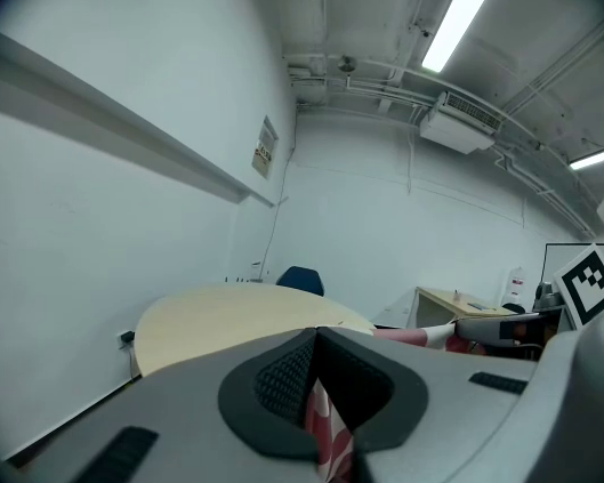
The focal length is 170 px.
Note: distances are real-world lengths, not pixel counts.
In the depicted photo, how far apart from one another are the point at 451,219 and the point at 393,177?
105.3cm

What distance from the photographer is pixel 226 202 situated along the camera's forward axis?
4.671ft

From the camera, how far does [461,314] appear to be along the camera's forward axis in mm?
1083

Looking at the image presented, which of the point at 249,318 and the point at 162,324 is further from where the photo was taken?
the point at 249,318

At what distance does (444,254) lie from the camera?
1974 mm

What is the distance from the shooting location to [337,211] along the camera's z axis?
7.135 ft

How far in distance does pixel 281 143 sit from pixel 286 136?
17.8 centimetres

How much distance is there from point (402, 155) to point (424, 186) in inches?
20.51

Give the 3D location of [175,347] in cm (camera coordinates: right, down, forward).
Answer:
(-35.2, 28.8, 37.1)

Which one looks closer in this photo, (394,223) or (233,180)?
(233,180)

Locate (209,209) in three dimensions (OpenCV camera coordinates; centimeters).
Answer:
(-70.0, -24.4, 122.2)

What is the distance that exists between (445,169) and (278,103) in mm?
2390

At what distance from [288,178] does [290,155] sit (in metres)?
0.33

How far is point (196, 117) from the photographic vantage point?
711 millimetres

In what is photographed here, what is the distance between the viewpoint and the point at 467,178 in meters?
1.89

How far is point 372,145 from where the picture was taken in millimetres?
2082

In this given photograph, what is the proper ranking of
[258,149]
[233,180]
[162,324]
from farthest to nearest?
[258,149]
[233,180]
[162,324]

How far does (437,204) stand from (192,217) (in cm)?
279.1

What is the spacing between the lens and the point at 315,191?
2206 millimetres

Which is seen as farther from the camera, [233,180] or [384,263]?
[384,263]

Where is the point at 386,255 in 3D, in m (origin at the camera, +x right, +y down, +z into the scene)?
(1.101, 0.176, 2.097)

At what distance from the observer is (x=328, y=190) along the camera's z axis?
86.02 inches

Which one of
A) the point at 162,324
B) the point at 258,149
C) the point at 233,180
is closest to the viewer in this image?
the point at 162,324
